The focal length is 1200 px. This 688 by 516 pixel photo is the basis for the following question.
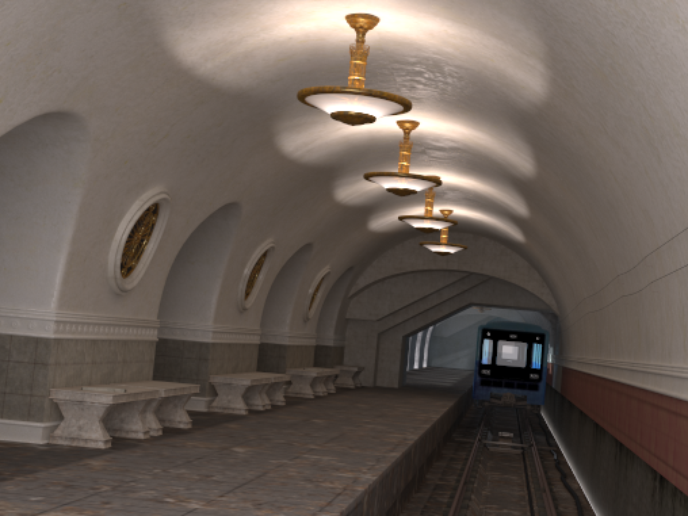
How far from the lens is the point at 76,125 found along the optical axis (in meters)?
10.3

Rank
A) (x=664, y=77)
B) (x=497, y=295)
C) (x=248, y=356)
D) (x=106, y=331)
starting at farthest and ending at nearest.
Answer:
(x=497, y=295), (x=248, y=356), (x=106, y=331), (x=664, y=77)

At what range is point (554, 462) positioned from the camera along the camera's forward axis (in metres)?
25.2

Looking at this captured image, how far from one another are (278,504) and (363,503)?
1.44 meters

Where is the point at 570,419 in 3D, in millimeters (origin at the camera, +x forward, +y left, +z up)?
(26007, -4940, -3507)

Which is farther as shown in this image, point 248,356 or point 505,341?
point 505,341

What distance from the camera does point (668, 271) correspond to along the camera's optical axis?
971 centimetres

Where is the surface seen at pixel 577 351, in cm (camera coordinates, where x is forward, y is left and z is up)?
(2342, -459, -183)

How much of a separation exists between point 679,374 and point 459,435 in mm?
21668

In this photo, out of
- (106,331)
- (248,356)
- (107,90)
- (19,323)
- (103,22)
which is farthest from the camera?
(248,356)

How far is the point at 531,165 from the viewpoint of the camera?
14920mm

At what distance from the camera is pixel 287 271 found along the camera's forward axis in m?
23.0

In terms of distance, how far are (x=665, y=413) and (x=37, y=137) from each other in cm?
596

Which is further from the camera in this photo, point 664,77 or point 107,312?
point 107,312

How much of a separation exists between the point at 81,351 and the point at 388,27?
446 centimetres

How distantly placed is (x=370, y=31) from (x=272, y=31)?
90 cm

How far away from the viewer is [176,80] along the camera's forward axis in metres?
10.9

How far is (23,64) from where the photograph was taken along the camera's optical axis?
8.70 meters

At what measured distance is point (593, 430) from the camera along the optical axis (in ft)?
63.2

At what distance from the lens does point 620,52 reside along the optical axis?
7546 millimetres

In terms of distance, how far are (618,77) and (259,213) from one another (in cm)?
964

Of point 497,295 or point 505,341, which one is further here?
point 505,341

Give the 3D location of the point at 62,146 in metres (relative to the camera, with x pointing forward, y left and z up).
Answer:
(10.74, 2.48, 0.98)
